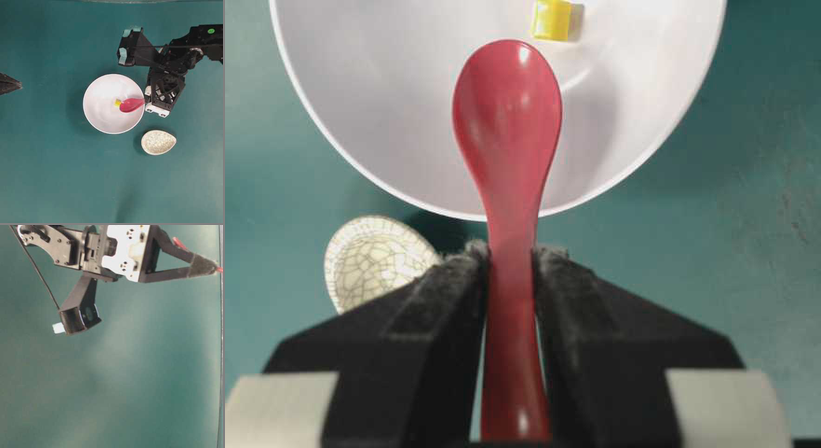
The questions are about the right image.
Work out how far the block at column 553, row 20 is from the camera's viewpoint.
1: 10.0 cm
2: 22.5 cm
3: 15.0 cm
2
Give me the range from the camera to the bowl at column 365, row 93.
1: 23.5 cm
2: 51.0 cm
1
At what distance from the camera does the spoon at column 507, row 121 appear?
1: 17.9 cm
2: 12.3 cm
1
